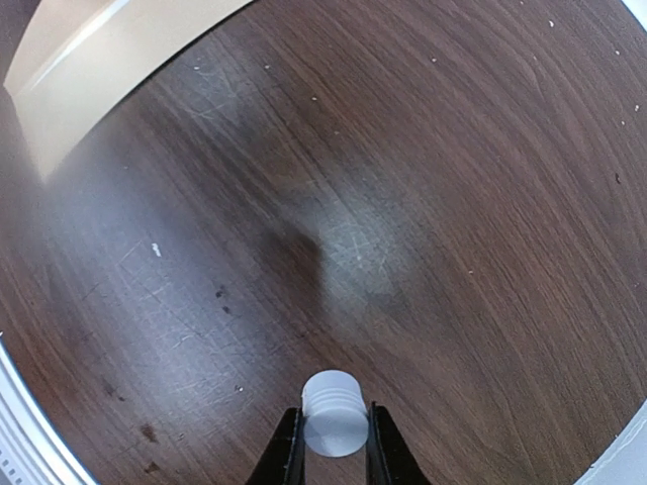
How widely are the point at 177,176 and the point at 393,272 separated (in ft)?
0.478

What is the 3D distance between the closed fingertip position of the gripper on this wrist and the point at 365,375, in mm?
109

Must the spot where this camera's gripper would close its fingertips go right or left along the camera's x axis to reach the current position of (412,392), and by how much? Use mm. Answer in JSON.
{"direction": "right", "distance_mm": 51}

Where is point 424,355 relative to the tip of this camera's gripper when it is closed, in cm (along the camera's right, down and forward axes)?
(5.7, 1.6, 10.5)

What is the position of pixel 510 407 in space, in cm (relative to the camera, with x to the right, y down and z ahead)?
(12.6, 11.7, 19.6)

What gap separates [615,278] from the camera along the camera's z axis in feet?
0.667

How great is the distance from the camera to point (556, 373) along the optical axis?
19.8 centimetres

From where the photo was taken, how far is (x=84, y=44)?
201 millimetres

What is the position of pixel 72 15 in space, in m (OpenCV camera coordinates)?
(-0.229, -0.200, 0.200)

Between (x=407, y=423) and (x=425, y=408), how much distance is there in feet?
0.049

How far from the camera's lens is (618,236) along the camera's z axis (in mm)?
205

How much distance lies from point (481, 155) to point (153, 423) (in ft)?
0.935

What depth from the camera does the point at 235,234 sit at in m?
0.198

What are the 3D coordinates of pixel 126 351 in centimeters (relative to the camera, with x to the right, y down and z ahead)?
(-13.4, 7.4, 19.3)

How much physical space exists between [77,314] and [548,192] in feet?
1.120

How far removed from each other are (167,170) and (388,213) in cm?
14.1

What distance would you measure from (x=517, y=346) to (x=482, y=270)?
2.35 inches

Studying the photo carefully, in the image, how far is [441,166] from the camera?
203 mm

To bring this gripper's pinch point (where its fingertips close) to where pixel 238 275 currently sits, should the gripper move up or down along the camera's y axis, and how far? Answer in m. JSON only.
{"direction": "up", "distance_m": 0.034}

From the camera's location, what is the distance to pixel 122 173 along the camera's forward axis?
0.651 ft

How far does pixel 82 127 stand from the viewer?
0.648 ft

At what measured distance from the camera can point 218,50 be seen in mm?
204
